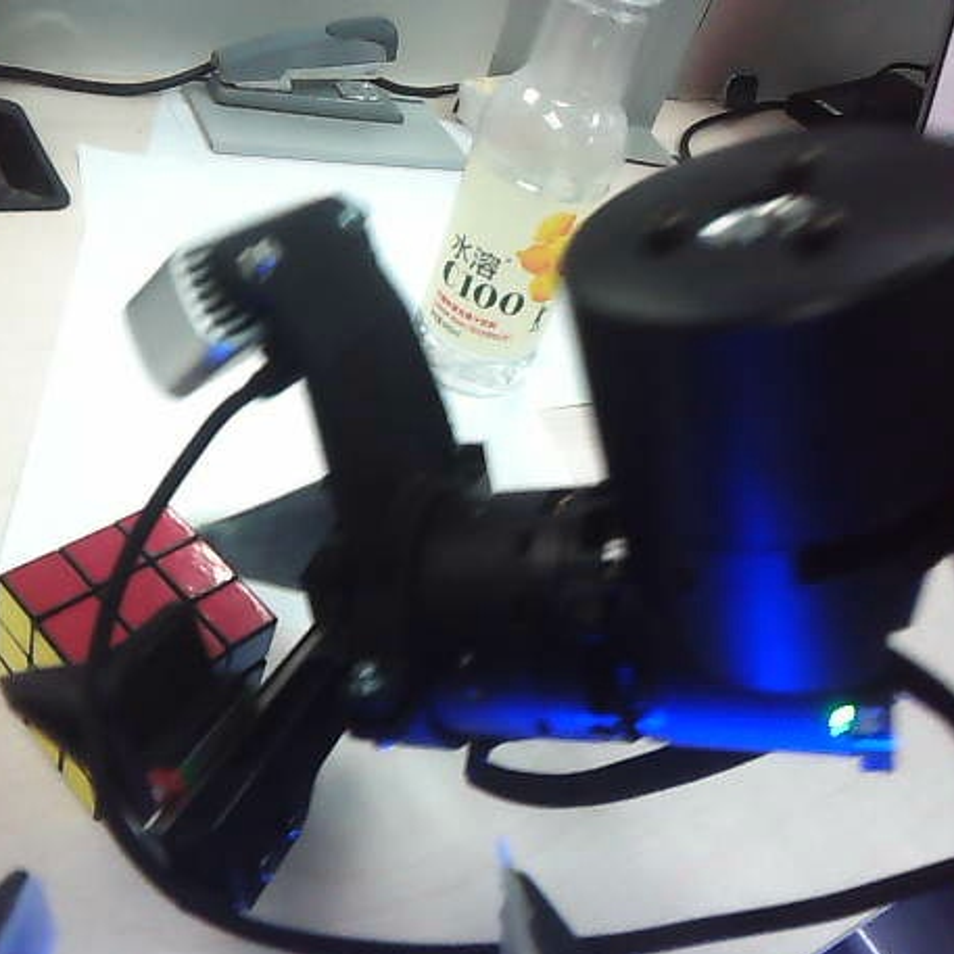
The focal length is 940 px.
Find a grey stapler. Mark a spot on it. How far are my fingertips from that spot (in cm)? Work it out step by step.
Where the fingertips would meet: pixel (267, 883), depth ≈ 9.5 cm
Grey stapler: pixel (312, 72), depth ≈ 62.6 cm
Forward = object depth - fingertip depth = 62.6 - 9.5 = 53.1 cm
Right of the fingertips ≈ -2.3 cm
Down from the fingertips ≈ -32.2 cm
Straight-line distance = √(forward² + right² + down²) = √(53.1² + (-2.3)² + (-32.2)²) = 62.1 cm
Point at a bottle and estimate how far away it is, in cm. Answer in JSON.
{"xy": [547, 151], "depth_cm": 39.2}
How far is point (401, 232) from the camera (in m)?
0.571
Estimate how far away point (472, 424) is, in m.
0.460
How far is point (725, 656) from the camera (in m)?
0.176
